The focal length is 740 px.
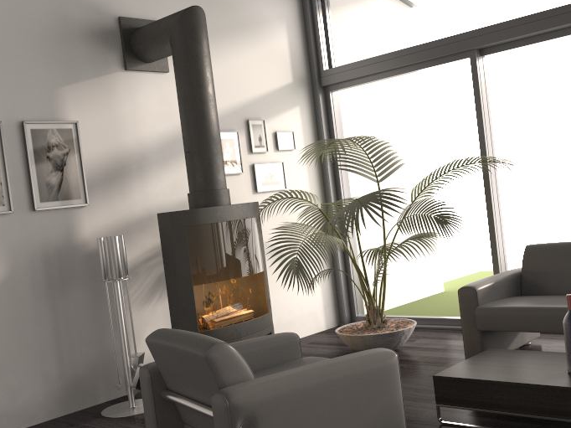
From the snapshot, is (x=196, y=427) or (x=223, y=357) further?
(x=196, y=427)

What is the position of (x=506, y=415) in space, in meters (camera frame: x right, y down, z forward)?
(1.13, 1.03, 3.74)

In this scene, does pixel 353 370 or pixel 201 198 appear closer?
pixel 353 370

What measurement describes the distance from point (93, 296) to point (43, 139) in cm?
110

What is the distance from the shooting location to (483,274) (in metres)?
9.28

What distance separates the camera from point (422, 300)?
25.6 ft

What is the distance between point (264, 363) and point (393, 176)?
4352 millimetres

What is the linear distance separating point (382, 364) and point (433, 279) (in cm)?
517

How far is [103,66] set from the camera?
5296mm

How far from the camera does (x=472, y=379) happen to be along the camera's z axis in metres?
3.58

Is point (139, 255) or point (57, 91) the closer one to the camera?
point (57, 91)

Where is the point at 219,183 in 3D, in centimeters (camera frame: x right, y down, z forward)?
(-45, -21, 512)

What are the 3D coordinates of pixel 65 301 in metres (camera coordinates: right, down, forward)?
(-1.45, 0.58, 4.95)

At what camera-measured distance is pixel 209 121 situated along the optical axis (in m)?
5.10

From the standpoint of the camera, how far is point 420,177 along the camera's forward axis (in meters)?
8.07

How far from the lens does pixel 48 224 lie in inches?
193

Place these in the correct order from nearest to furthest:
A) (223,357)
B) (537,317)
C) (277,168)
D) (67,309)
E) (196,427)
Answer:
(223,357)
(196,427)
(537,317)
(67,309)
(277,168)

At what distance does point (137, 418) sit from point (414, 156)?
4.55m

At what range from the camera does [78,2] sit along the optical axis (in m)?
5.19

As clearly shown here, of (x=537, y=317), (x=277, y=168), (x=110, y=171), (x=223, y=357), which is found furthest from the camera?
(x=277, y=168)

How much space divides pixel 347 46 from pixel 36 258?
385cm

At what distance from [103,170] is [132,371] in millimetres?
1412

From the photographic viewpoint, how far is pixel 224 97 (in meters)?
6.10
